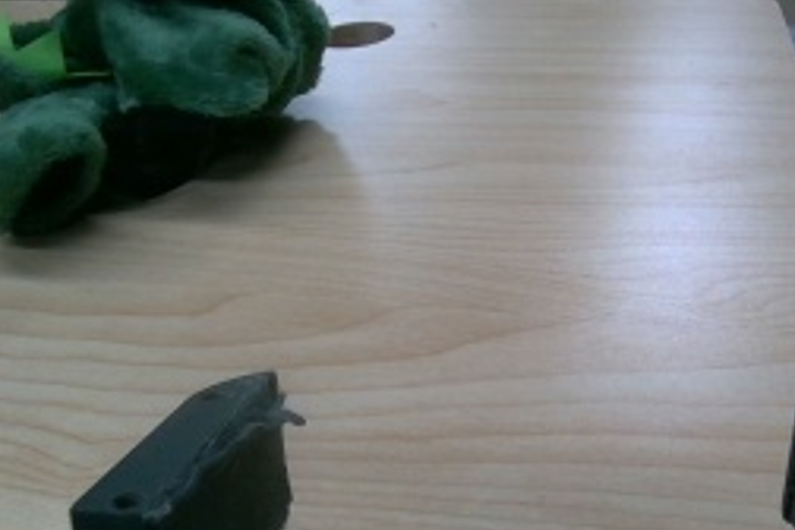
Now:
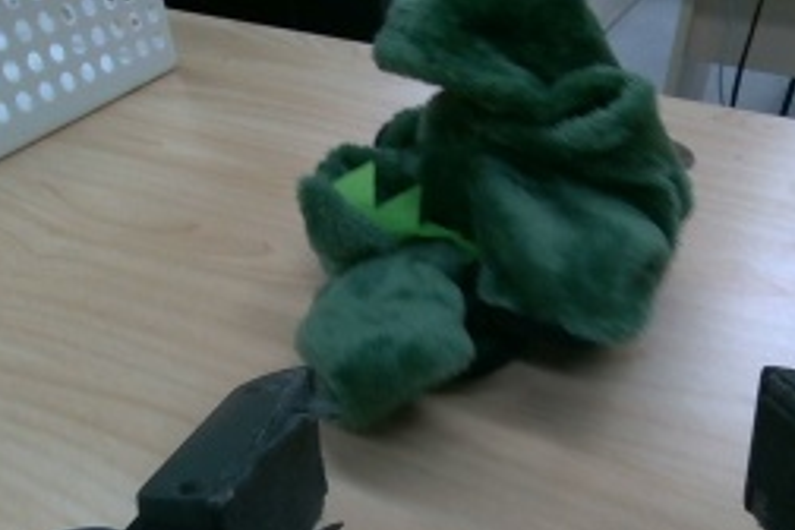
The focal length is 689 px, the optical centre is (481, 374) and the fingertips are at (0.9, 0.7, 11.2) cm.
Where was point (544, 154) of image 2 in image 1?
out of view
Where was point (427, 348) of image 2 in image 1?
[45, 131]
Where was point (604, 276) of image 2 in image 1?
[204, 59]
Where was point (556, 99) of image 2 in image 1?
out of view
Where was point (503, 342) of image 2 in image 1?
[170, 161]
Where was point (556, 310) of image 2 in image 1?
[166, 93]
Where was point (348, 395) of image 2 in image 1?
out of view
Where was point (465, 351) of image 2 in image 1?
[88, 137]
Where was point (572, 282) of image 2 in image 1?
[176, 68]
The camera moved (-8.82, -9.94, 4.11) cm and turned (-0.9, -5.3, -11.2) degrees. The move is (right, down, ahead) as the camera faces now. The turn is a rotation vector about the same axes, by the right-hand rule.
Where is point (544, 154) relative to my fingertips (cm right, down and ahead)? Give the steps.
Same point in image 1: out of view, so can't triangulate
Depth: about 21.0 cm
Right of the camera = (x - centre x) * depth / focal length = (544 - 481) * 21.0 / 689 = 1.9 cm
Down from the camera = (y - centre y) * depth / focal length = (154 - 374) * 21.0 / 689 = -6.7 cm
From the fingertips = (right, down, depth) - fingertips = (1.9, -6.7, 21.0) - (0.9, 0.7, 11.2) = (1.0, -7.4, 9.8) cm
Would closing now pinch that exact spot? no
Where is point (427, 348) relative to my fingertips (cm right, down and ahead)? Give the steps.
Same point in image 1: (45, 131)
Lens distortion: small
Without the rotation = (45, 131) rotated by (0.9, 5.3, 11.2) degrees = (180, 60)
Disparity in y = 60 - 348 = -288 px
Pixels from centre = 60 - 374 = -314 px
Depth = (focal length * move down - pixels from centre * move ahead) / disparity = (689 * (-9.94) - (-314) * 4.11) / (-288) = (-6848.66 - (-1290.54)) / (-288) = -5558.12 / (-288) = 19.3 cm
Right of the camera = (x - centre x) * depth / focal length = (427 - 481) * 19.3 / 689 = -1.5 cm
Down from the camera = (y - centre y) * depth / focal length = (348 - 374) * 19.3 / 689 = -0.7 cm
From the fingertips = (right, down, depth) - fingertips = (-1.5, -0.7, 19.3) - (0.9, 0.7, 11.2) = (-2.4, -1.4, 8.1) cm
Would closing now pinch that exact spot? no
